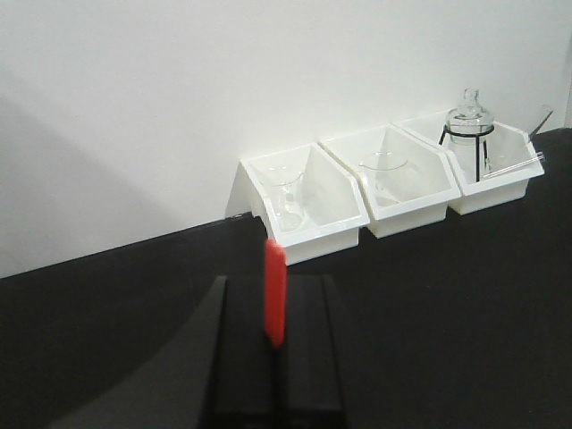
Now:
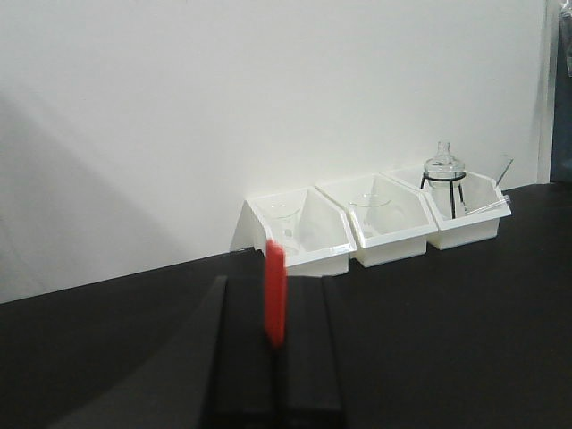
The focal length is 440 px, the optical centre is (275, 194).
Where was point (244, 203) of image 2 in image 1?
[239, 165]
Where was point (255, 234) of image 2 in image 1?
[252, 200]
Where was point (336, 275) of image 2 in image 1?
[344, 251]
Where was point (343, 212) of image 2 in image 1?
[353, 178]
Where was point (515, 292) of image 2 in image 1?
[551, 271]
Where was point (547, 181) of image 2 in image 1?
out of view
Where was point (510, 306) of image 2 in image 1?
[547, 289]
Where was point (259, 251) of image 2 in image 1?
[258, 218]
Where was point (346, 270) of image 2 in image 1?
[356, 243]
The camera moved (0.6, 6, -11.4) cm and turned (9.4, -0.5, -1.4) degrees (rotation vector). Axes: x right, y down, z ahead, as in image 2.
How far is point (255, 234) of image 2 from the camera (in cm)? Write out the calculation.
Match in image 1: (252, 200)
Lens distortion: small
With the camera's turn undone = (252, 200) rotated by (-9.4, 0.5, 1.4) degrees = (254, 272)
Parallax in y = 272 − 234 = 38 px
Pixels from centre = 272 − 194 = 78 px
Depth = (focal length × move down − pixels from centre × move ahead) ÷ parallax = (440 × 6 − 78 × (-11.4)) ÷ 38 = (2640 − (-889.2)) ÷ 38 = 3529.2 ÷ 38 = 92.9 cm
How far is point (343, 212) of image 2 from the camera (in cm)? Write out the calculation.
Match in image 1: (353, 178)
Lens distortion: small
With the camera's turn undone = (353, 178) rotated by (-9.4, 0.5, 1.4) degrees = (357, 253)
Parallax in y = 253 − 212 = 41 px
Pixels from centre = 253 − 194 = 59 px
Depth = (focal length × move down − pixels from centre × move ahead) ÷ parallax = (440 × 6 − 59 × (-11.4)) ÷ 41 = (2640 − (-672.6)) ÷ 41 = 3312.6 ÷ 41 = 80.8 cm
